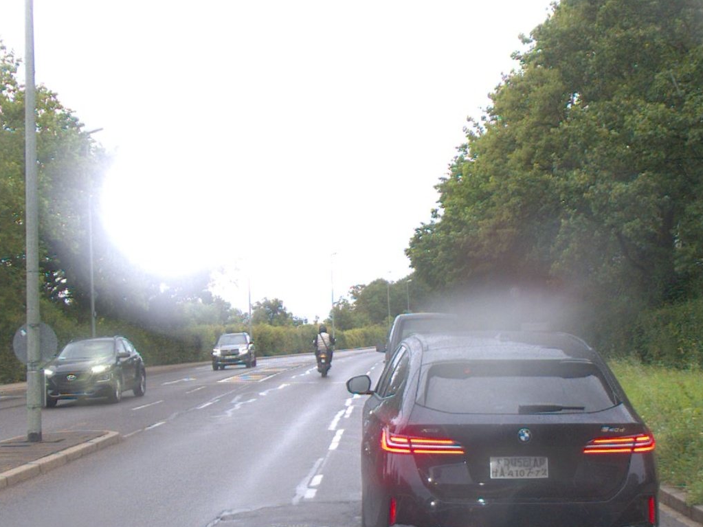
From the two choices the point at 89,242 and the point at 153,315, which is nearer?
the point at 89,242

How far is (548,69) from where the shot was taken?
31.0m

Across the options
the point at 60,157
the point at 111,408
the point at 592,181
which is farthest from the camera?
the point at 60,157

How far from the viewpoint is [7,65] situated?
1650 inches

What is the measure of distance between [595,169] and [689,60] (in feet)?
10.5

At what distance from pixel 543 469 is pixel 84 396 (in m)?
21.7

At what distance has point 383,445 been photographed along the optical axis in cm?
606

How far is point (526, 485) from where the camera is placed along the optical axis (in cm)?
603

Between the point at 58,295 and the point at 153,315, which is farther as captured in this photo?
the point at 153,315

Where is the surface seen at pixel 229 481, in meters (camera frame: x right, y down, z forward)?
(-1.26, 2.15, 11.41)

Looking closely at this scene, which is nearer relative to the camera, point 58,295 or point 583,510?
point 583,510

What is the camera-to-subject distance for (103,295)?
52.6 meters

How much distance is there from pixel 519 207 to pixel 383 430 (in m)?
25.0

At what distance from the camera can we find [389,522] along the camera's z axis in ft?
19.9

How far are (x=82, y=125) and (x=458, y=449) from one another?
48531 millimetres

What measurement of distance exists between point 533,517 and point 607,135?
20.1 metres

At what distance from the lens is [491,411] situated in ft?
20.2

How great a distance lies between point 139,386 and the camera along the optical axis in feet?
94.4

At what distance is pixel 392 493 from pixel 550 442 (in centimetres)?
91

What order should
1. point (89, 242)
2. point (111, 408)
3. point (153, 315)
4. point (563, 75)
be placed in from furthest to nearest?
point (153, 315) > point (89, 242) > point (563, 75) > point (111, 408)

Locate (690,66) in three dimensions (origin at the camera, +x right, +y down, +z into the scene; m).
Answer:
(7.56, -4.17, 24.85)

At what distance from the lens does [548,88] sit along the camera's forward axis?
31669mm

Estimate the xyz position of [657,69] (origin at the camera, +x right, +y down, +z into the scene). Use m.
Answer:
(7.33, -4.42, 26.71)
